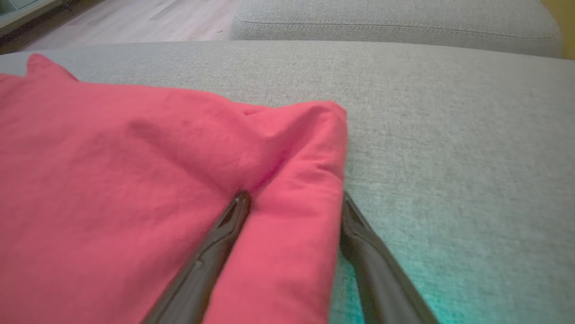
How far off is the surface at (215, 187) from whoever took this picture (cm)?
Around 10.0 cm.
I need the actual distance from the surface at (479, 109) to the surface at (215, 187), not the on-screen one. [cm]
It comes to 15.5 cm.
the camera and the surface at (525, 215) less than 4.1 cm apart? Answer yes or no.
No.
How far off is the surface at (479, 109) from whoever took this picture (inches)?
About 5.0 in.
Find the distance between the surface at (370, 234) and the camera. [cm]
About 7.9 cm from the camera.
